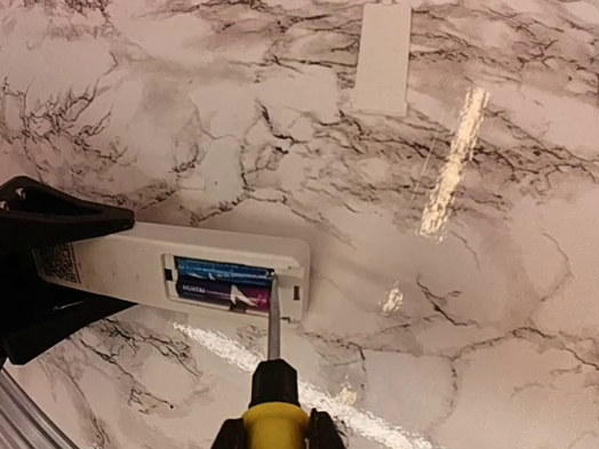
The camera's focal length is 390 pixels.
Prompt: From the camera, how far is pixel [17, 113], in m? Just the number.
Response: 0.260

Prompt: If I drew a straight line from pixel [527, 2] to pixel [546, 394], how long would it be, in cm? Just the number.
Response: 18.4

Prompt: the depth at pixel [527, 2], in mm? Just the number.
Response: 155

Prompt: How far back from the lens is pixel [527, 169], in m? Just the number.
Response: 0.152

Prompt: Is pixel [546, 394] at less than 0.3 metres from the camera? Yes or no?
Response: Yes.

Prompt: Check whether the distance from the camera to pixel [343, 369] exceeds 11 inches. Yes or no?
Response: No.

